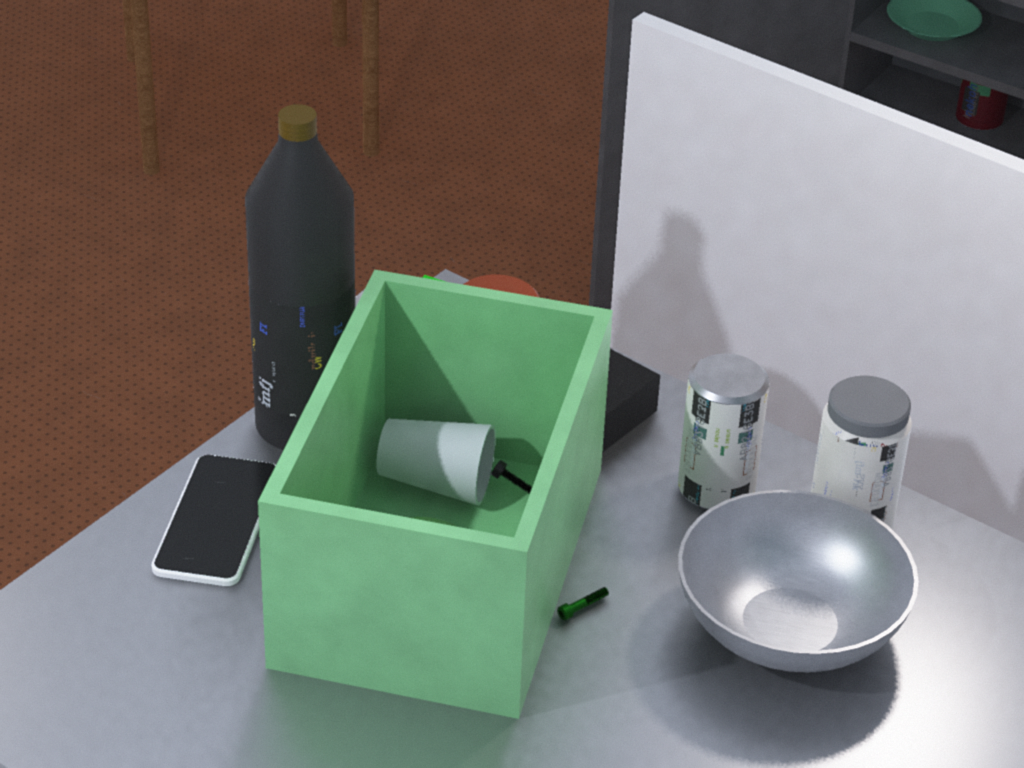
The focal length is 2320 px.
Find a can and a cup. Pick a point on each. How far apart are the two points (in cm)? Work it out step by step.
Can: pixel (722, 429), depth ≈ 188.5 cm
Cup: pixel (439, 456), depth ≈ 190.0 cm
Offset across the image ≈ 23.1 cm
Depth offset = 190.0 - 188.5 = 1.5 cm
Straight-line distance = √(offset across the image² + depth offset²) = √(23.1² + 1.5²) = 23.1 cm
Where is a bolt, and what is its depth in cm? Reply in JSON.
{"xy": [510, 476], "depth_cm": 193.7}
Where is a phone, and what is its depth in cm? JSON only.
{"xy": [214, 521], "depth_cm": 190.2}
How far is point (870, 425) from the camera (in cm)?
183.5
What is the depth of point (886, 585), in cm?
183.8
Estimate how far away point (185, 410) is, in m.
3.472
